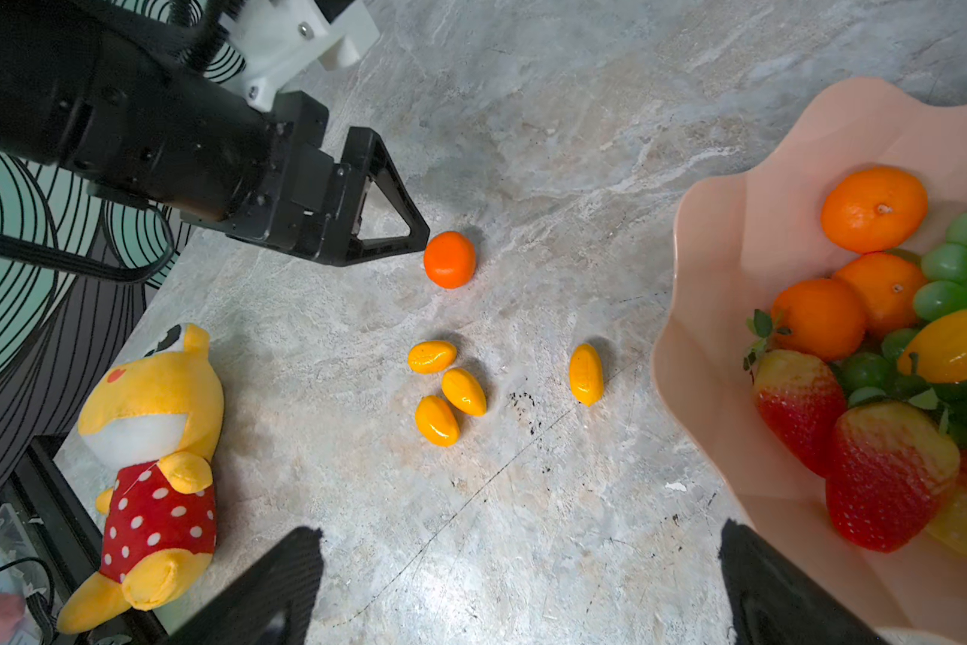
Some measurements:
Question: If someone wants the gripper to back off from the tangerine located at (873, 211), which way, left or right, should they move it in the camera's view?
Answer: left

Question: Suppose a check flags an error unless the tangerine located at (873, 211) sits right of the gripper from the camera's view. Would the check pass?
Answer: yes

